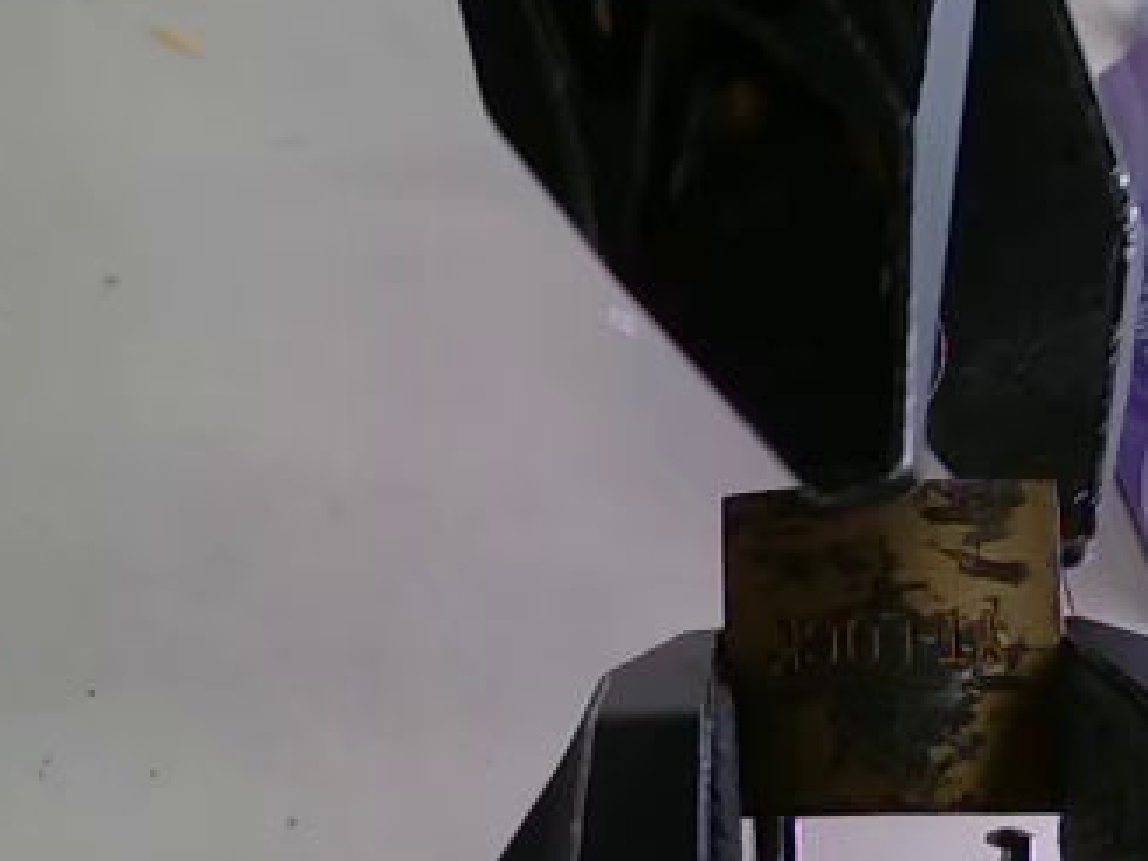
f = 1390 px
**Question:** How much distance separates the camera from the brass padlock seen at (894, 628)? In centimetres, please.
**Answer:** Roughly 9.3 cm.

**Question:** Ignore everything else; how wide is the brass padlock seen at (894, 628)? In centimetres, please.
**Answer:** Roughly 2.3 cm.

